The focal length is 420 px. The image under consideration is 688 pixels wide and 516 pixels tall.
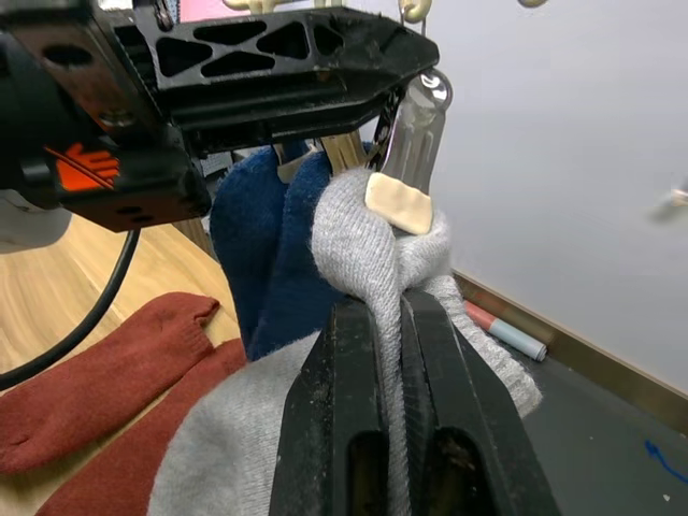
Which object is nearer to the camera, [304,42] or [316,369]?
[316,369]

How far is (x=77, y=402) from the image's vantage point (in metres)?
0.30

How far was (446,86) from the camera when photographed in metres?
0.12

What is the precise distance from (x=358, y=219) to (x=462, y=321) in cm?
3.6

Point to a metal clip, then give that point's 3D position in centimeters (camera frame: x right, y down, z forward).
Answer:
(413,130), at (1.8, -3.3, 11.2)

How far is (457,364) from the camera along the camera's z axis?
6.9 cm

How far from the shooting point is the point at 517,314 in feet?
3.68

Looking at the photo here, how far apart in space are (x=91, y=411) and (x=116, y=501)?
6.6 centimetres

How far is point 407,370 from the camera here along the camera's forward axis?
0.07 metres

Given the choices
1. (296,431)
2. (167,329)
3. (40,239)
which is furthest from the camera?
(167,329)

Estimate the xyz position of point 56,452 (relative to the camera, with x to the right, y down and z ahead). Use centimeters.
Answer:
(-19.0, 13.0, 27.6)

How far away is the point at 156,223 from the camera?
0.371 ft

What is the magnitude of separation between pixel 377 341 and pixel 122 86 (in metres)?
0.07

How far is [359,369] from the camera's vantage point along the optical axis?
67 mm

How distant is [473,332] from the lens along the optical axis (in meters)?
0.10

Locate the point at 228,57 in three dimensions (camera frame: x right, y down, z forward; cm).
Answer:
(-2.6, -4.5, 9.6)

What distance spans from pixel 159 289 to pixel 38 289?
0.12 meters

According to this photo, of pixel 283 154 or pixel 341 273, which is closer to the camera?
pixel 341 273

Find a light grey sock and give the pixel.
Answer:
(372, 243)
